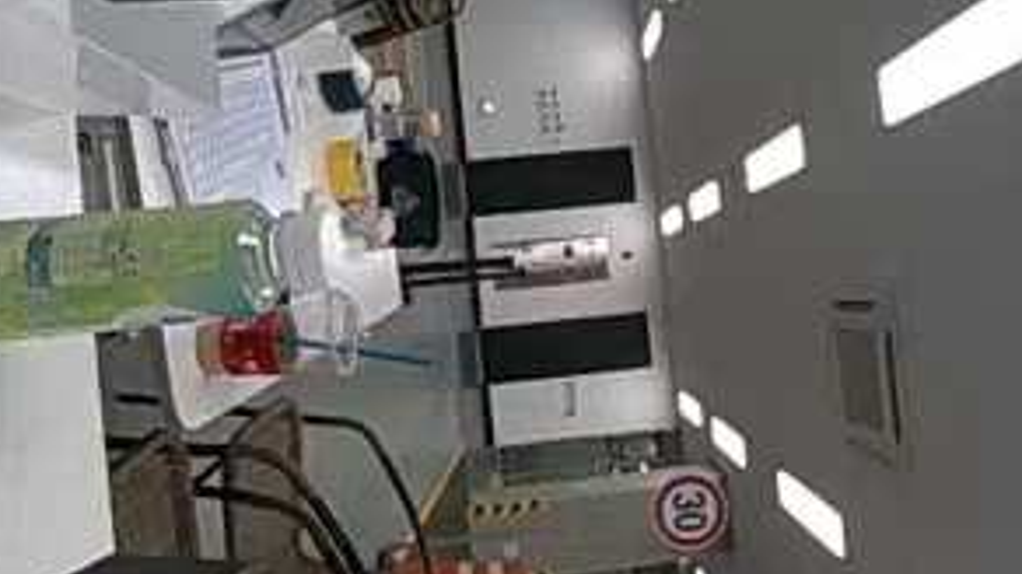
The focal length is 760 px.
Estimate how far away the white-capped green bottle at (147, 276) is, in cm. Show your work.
Physical size ≈ 5.0 cm
Edge pixels: (142, 213), (152, 324)
Apparent size = sqrt((152 - 142)^2 + (324 - 213)^2) = 111 px
Distance = focal length * physical size / apparent size = 760 * 5.0 / 111 = 34.2 cm
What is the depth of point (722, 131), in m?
5.489
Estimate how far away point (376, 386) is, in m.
4.768
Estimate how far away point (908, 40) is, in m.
3.056
